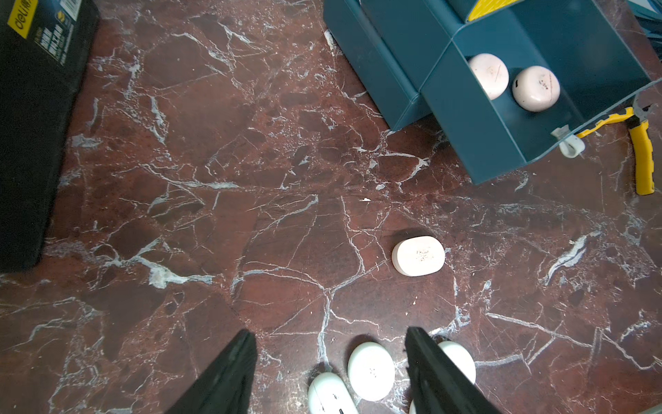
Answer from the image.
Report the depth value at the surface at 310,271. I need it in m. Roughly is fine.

0.27 m.

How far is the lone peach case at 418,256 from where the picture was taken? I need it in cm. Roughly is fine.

27 cm.

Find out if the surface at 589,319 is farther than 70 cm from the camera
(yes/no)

No.

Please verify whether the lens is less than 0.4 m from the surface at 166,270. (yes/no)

Yes.

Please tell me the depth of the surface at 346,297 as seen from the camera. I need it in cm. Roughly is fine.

27 cm.

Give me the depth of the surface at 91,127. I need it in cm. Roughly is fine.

28 cm.

